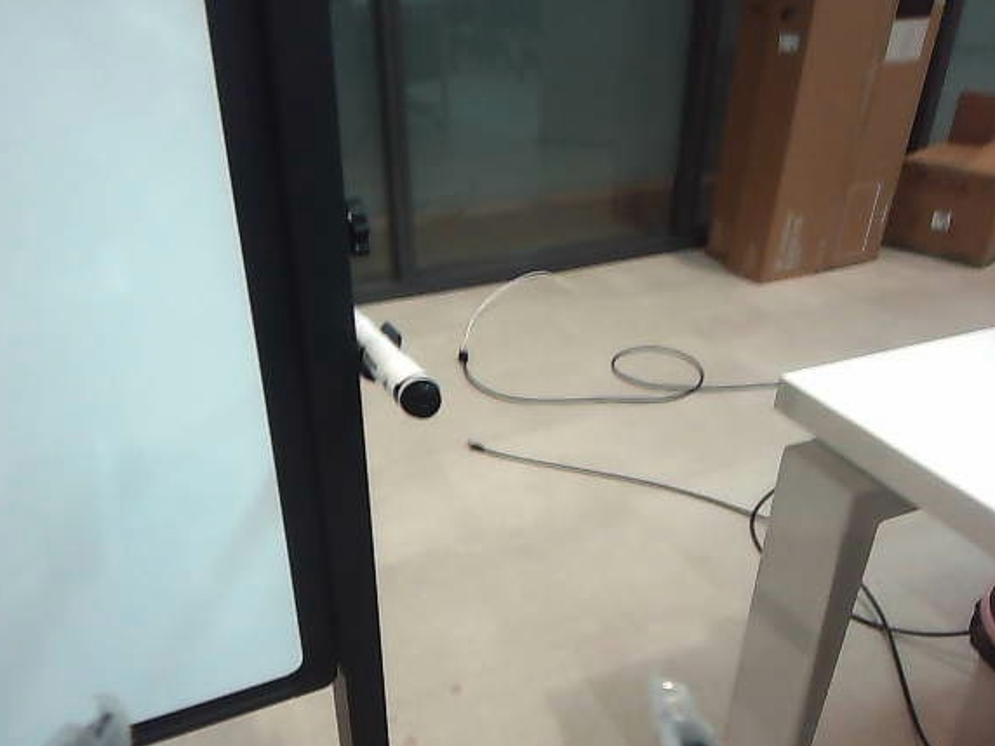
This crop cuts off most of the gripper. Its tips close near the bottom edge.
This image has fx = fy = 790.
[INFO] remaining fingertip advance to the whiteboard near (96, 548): 18 centimeters
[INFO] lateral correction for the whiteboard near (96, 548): left
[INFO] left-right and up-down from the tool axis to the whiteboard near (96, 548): 14 centimeters to the left, then 13 centimeters down
